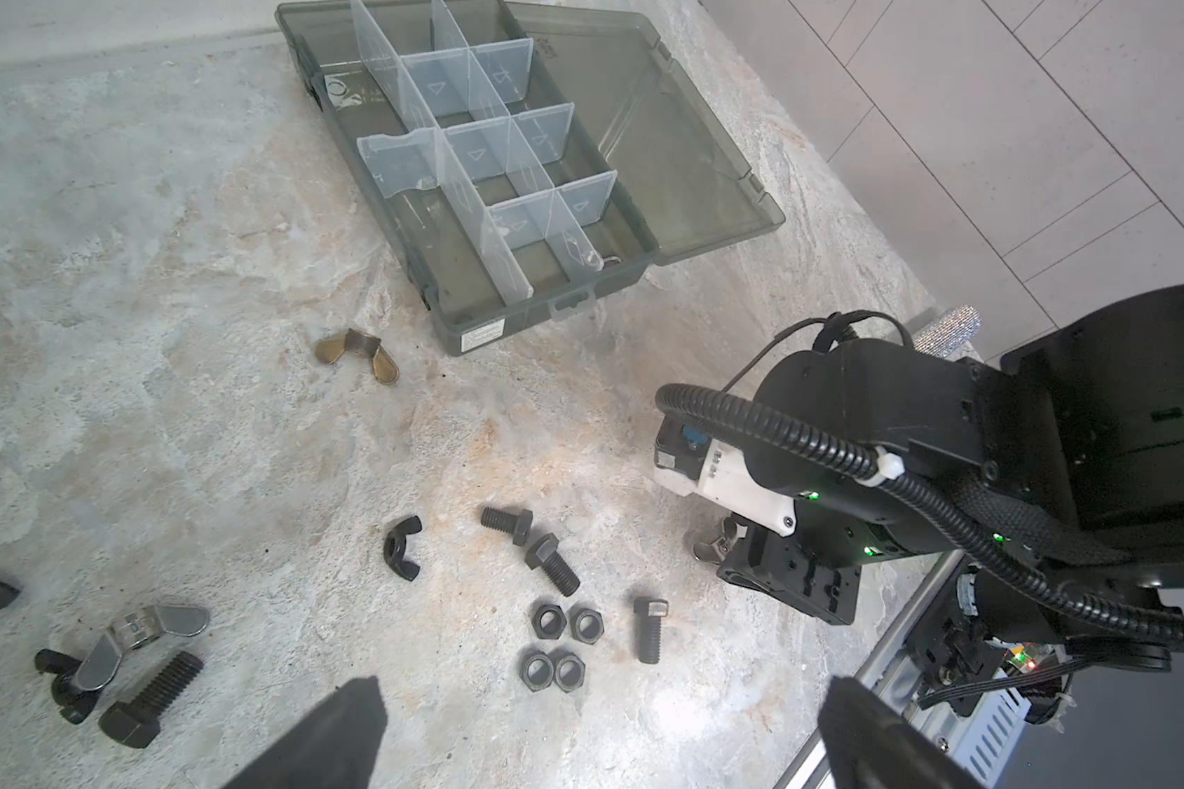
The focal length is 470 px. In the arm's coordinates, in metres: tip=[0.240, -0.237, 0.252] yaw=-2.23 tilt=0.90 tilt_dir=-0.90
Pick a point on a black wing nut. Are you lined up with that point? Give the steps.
Black wing nut: pixel (401, 549)
Where the gripper would land if lowered straight down: (489, 664)
Gap right in the image ~ -0.062 m
Gap up in the image ~ 0.064 m
Image right, in the arm's axes = (cos(yaw), sin(yaw)) = (cos(-2.23), sin(-2.23)) = (-0.612, -0.790)
Image up, in the arm's axes = (-sin(yaw), cos(yaw)) = (0.790, -0.612)
Move = gap right * image right + gap up * image up = -0.062 * (-0.612, -0.790) + 0.064 * (0.790, -0.612) = (0.089, 0.010) m
New position = tip + move = (0.240, -0.237) + (0.089, 0.010) = (0.329, -0.227) m
Length of the move = sqrt(0.089**2 + 0.010**2) = 0.090 m
Lined up (within 0.02 m)? 0.090 >= 0.02, so no
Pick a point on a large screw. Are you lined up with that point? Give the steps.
Large screw: pixel (148, 698)
Where the gripper would land if lowered straight down: (489, 664)
Gap right in the image ~ -0.175 m
Gap up in the image ~ -0.013 m
Image right, in the arm's axes = (cos(yaw), sin(yaw)) = (cos(-2.23), sin(-2.23)) = (-0.612, -0.790)
Image up, in the arm's axes = (-sin(yaw), cos(yaw)) = (0.790, -0.612)
Move = gap right * image right + gap up * image up = -0.175 * (-0.612, -0.790) + (-0.013) * (0.790, -0.612) = (0.097, 0.146) m
New position = tip + move = (0.240, -0.237) + (0.097, 0.146) = (0.337, -0.091) m
Length of the move = sqrt(0.097**2 + 0.146**2) = 0.175 m
Lined up (within 0.02 m)? 0.175 >= 0.02, so no
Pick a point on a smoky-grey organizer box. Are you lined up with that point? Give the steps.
Smoky-grey organizer box: pixel (491, 334)
Where the gripper would land if lowered straight down: (489, 664)
Gap right in the image ~ -0.020 m
Gap up in the image ~ 0.215 m
Image right, in the arm's axes = (cos(yaw), sin(yaw)) = (cos(-2.23), sin(-2.23)) = (-0.612, -0.790)
Image up, in the arm's axes = (-sin(yaw), cos(yaw)) = (0.790, -0.612)
Move = gap right * image right + gap up * image up = -0.020 * (-0.612, -0.790) + 0.215 * (0.790, -0.612) = (0.182, -0.116) m
New position = tip + move = (0.240, -0.237) + (0.182, -0.116) = (0.422, -0.353) m
Length of the move = sqrt(0.182**2 + (-0.116)**2) = 0.216 m
Lined up (within 0.02 m)? 0.216 >= 0.02, so no
